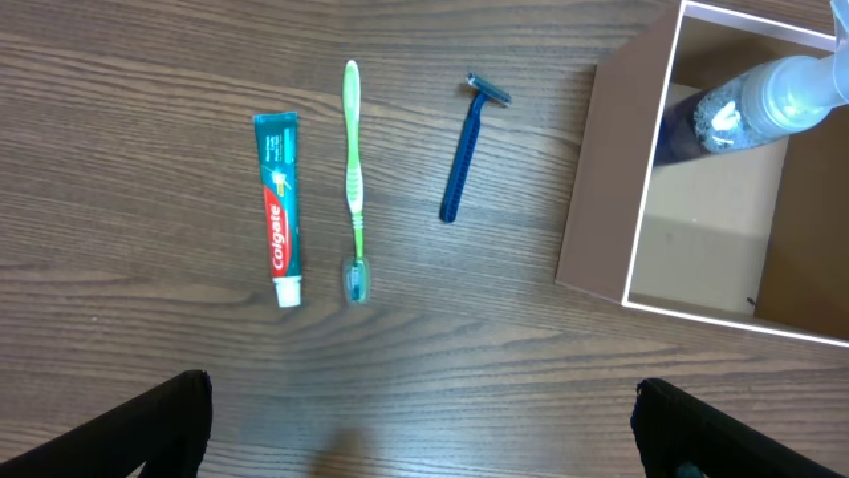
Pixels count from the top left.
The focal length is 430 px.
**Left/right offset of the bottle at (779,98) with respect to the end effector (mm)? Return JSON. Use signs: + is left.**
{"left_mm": -193}

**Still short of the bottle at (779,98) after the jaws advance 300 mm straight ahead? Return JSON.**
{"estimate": false}

